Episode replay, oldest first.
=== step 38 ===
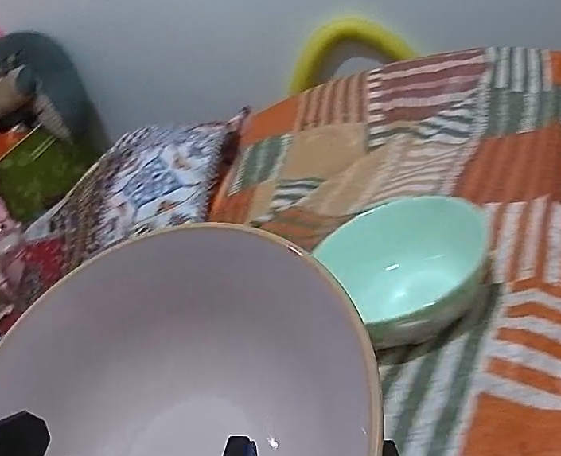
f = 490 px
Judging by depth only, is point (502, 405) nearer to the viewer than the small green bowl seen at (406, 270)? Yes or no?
Yes
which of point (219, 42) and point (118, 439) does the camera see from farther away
It would be point (219, 42).
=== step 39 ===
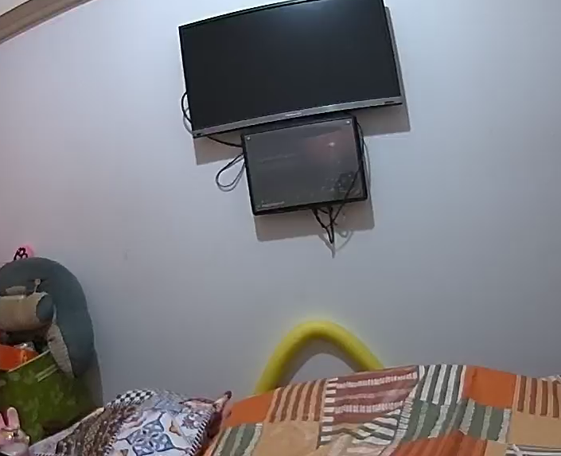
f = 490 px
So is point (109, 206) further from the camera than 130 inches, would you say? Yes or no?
No
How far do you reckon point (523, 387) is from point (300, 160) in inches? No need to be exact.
The distance is about 40 inches.
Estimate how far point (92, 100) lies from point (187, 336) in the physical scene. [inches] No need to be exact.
Just about 40 inches.
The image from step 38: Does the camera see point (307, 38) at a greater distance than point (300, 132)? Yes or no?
Yes
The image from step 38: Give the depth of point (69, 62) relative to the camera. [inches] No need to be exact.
Estimated at 60 inches.
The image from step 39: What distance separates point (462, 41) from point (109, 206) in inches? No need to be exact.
My estimate is 56 inches.
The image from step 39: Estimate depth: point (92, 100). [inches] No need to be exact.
The camera is 72 inches from point (92, 100).
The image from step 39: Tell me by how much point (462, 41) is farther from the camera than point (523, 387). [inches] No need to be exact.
Roughly 29 inches farther from the camera.
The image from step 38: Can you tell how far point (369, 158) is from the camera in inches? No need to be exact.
25 inches from the camera.
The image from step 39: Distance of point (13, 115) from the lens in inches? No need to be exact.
That's 75 inches.
